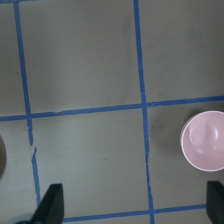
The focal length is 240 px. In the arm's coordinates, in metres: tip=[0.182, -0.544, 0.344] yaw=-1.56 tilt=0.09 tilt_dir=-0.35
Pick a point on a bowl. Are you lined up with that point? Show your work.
Bowl: pixel (212, 141)
Going straight down, the gripper lands at: (118, 126)
Error right in the image ≈ 0.202 m
Error up in the image ≈ -0.035 m
Image right, in the arm's axes = (cos(yaw), sin(yaw)) = (cos(-1.56), sin(-1.56)) = (0.011, -1.000)
Image up, in the arm's axes = (-sin(yaw), cos(yaw)) = (1.000, 0.011)
Move = error right × image right + error up × image up = 0.202 × (0.011, -1.000) + (-0.035) × (1.000, 0.011) = (-0.033, -0.202) m
Goal = tip + move = (0.182, -0.544) + (-0.033, -0.202) = (0.149, -0.746) m
Distance to move = √((-0.033)² + (-0.202)²) = 0.205 m
Lined up (within 0.02 m)? 0.205 ≥ 0.02, so no
